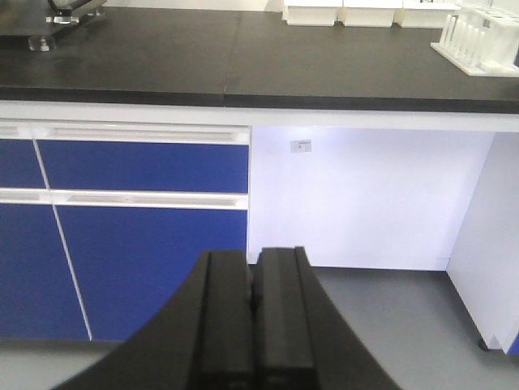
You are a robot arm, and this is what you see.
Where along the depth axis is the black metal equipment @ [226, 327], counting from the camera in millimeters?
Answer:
Approx. 85 millimetres
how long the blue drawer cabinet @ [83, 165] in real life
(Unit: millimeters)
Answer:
Approx. 384 millimetres
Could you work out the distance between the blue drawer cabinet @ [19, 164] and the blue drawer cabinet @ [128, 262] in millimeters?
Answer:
Approx. 299 millimetres
